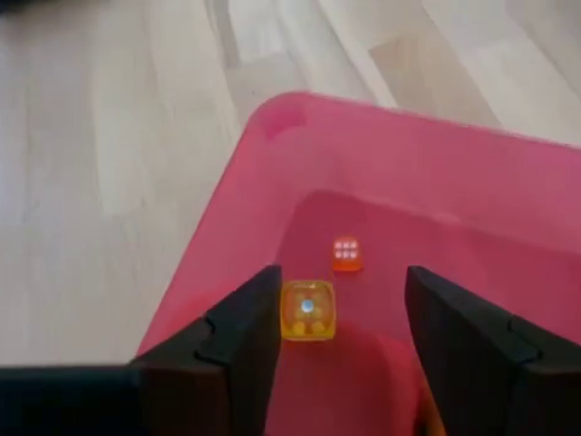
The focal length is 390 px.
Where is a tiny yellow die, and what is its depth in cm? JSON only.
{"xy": [306, 319], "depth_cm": 11.7}
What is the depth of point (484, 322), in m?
0.07
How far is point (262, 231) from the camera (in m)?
0.21
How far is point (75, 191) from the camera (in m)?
0.24
